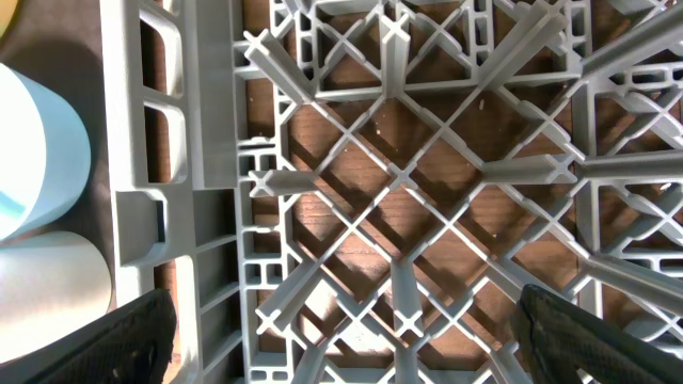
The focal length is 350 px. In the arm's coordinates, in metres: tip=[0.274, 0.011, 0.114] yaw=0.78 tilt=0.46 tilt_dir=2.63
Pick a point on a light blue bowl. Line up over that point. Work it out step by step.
Light blue bowl: pixel (44, 134)
Going straight down, the gripper lands at: (366, 247)
Offset right in the image ≈ -0.182 m
Offset up in the image ≈ 0.068 m
Image right, in the arm's axes = (cos(yaw), sin(yaw)) = (cos(0.78), sin(0.78)) = (0.711, 0.703)
Image up, in the arm's axes = (-sin(yaw), cos(yaw)) = (-0.703, 0.711)
Move = offset right × image right + offset up × image up = -0.182 × (0.711, 0.703) + 0.068 × (-0.703, 0.711) = (-0.177, -0.080) m
New position = tip + move = (0.274, 0.011) + (-0.177, -0.080) = (0.097, -0.069) m
Distance to move = √((-0.177)² + (-0.080)²) = 0.194 m
Already lined up (within 0.02 m)? 0.194 ≥ 0.02, so no
